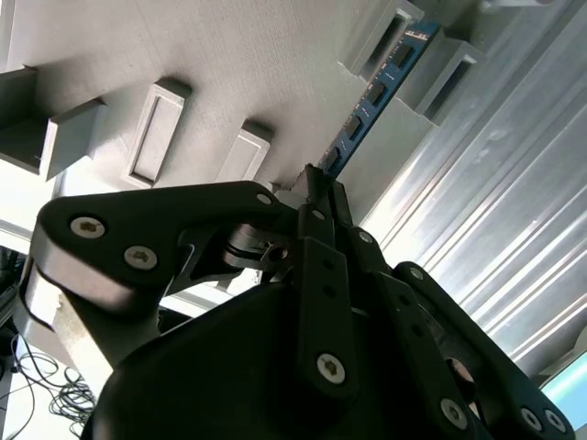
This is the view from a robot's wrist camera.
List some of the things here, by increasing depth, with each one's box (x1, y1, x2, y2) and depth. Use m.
- gray rectangular block: [338, 0, 424, 81]; 0.152 m
- gray rectangular block: [395, 30, 485, 126]; 0.165 m
- gray rectangular block: [39, 100, 105, 181]; 0.173 m
- gray rectangular block: [123, 80, 192, 188]; 0.182 m
- gray plastic bracket: [0, 67, 105, 181]; 0.183 m
- gray rectangular block: [216, 122, 272, 182]; 0.191 m
- ribbed aluminum plate: [363, 1, 587, 375]; 0.224 m

